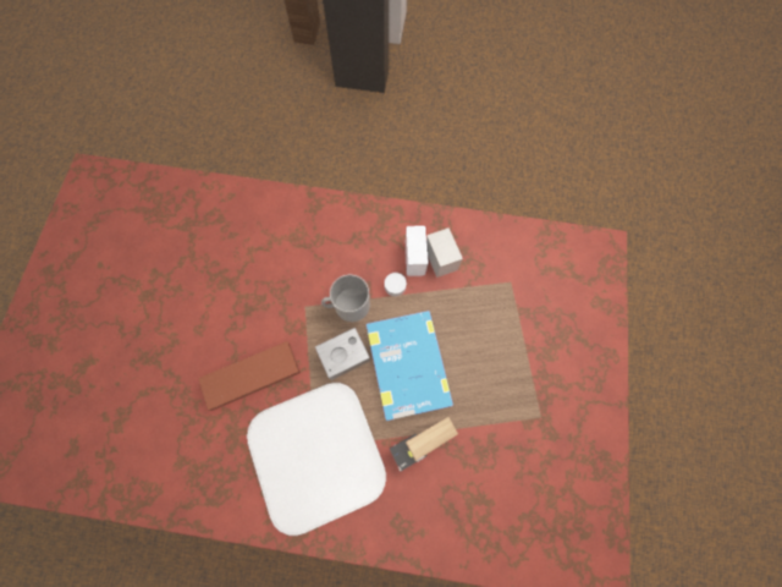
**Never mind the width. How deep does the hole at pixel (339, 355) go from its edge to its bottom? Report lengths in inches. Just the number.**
0.6

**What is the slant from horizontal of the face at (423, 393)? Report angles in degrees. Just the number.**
0

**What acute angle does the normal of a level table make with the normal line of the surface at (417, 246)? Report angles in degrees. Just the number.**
0

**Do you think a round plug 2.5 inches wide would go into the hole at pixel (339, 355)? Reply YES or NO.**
NO

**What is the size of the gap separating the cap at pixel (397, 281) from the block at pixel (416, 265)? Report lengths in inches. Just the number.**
0.7

